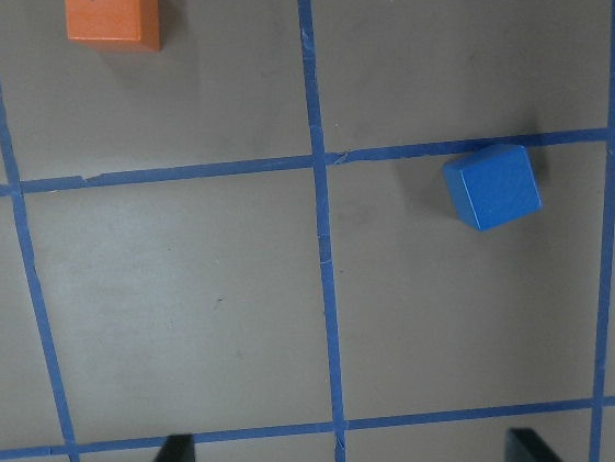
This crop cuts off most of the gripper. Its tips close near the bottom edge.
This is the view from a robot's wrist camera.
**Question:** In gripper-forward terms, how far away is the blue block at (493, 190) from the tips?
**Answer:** 0.218 metres

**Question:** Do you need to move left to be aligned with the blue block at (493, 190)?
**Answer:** no

